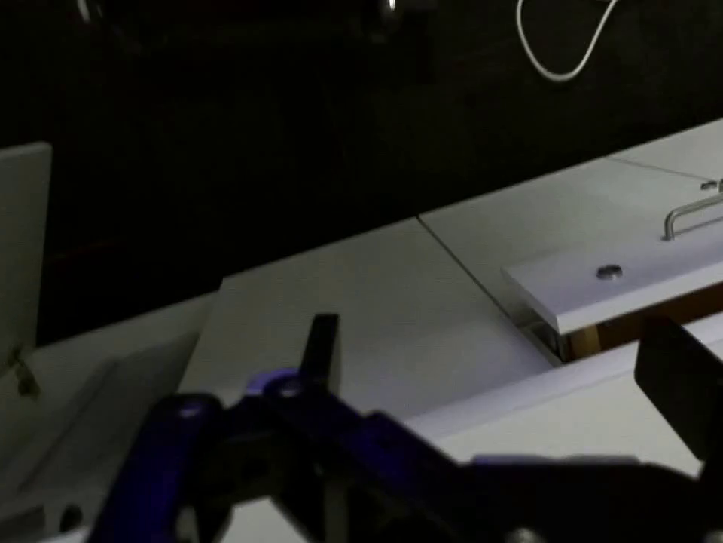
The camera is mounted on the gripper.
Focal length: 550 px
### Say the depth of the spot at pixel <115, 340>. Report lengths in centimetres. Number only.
104

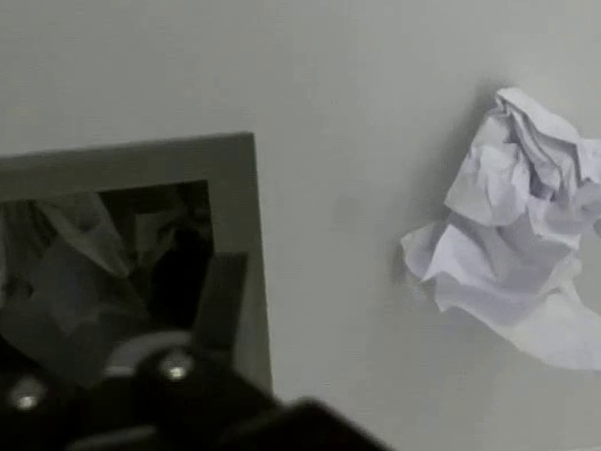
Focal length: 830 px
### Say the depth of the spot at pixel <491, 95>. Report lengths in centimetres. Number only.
29

